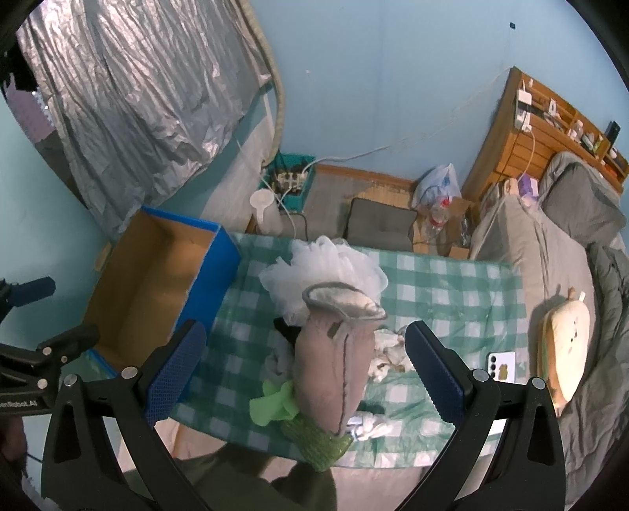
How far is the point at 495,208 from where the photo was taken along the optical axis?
2.660ft

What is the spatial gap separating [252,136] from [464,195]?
124.0 centimetres

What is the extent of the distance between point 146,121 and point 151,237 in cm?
29.5

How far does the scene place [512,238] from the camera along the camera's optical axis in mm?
690

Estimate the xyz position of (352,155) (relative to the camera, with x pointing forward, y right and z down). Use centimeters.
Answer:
(129.8, 27.5, -57.2)

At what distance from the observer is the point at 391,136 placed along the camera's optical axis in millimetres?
1102

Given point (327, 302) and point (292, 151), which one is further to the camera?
point (292, 151)

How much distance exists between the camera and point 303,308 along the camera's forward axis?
0.316m

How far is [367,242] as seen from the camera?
0.951m

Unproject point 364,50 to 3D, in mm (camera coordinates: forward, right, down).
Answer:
(736, 255, -865)

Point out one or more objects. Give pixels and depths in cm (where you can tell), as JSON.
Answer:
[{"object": "upright grey-pink plush", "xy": [334, 361], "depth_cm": 25.0}, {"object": "white mesh puff", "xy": [326, 267]}, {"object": "grey cushion", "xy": [381, 228], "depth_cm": 97.8}, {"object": "teal crate", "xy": [291, 181], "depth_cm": 134.3}, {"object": "toast-shaped pillow", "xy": [567, 346]}, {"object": "white phone", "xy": [501, 365]}]

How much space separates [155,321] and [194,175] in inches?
15.66

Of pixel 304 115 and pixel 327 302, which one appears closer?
pixel 327 302

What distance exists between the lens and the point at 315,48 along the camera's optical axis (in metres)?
0.778

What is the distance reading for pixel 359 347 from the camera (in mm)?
239

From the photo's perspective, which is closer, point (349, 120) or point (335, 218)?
point (349, 120)

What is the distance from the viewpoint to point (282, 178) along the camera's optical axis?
1358 mm

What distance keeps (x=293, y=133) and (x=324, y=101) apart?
0.955ft
